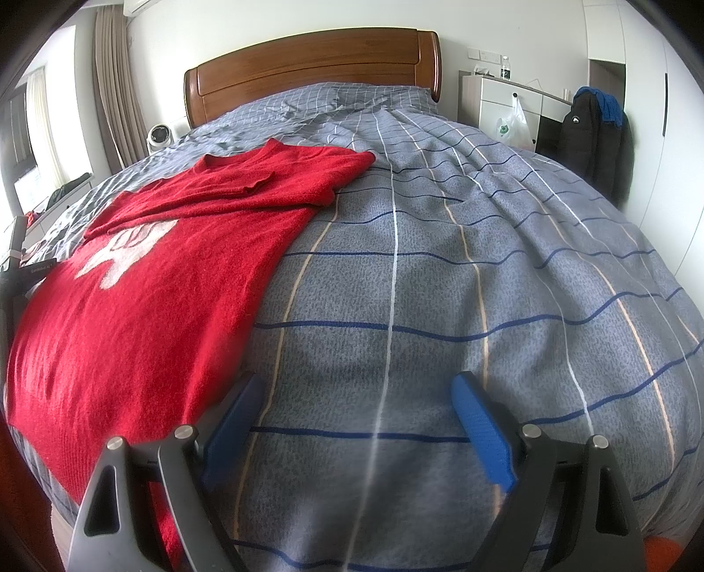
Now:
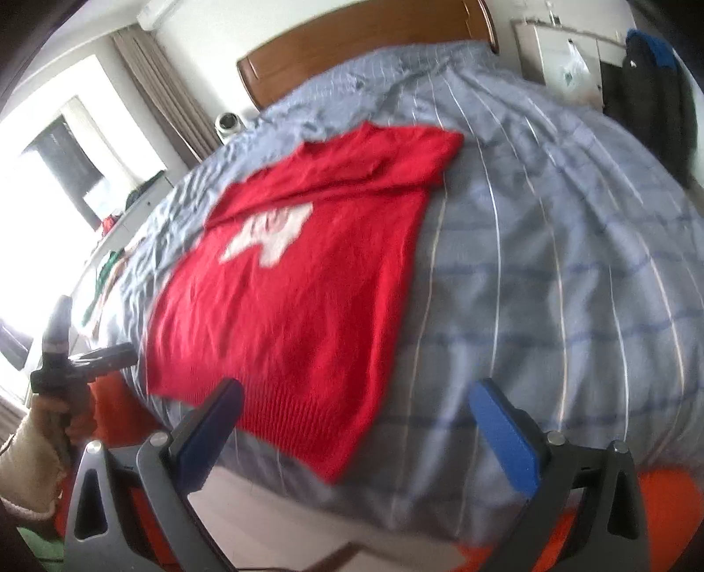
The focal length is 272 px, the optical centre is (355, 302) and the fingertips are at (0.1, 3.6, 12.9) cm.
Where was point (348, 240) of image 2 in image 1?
[190, 263]
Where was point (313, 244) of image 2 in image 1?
[154, 265]
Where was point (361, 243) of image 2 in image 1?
[204, 267]
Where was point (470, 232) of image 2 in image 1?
[354, 258]
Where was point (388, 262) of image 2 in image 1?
[226, 294]
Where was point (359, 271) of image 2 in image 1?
[190, 303]
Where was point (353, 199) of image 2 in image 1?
[222, 215]
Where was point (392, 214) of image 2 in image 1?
[255, 233]
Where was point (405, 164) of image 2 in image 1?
[294, 179]
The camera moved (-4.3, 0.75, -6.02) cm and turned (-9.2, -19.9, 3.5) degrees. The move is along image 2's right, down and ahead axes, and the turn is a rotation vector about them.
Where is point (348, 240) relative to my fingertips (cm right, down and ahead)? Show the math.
In image 1: (190, 263)
Lens distortion: too large to triangulate
Depth ≈ 22.2 cm
Right of the camera = (x − centre x) × depth / focal length = (348 − 355) × 22.2 / 272 = -0.6 cm
Down from the camera = (y − centre y) × depth / focal length = (240 − 302) × 22.2 / 272 = -5.1 cm
From the fingertips = (right, down, depth) − fingertips = (-0.6, -5.1, 22.2) − (0.1, 3.6, 12.9) = (-0.7, -8.7, 9.3) cm
Between the fingers? no
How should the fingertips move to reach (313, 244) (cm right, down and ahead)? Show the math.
In image 1: (154, 265)
Lens distortion: too large to triangulate
Depth ≈ 23.7 cm
Right of the camera ≈ -3.7 cm
Down from the camera ≈ -5.2 cm
From the fingertips = (right, down, depth) − fingertips = (-3.7, -5.2, 23.7) − (0.1, 3.6, 12.9) = (-3.8, -8.8, 10.8) cm
Between the fingers? no
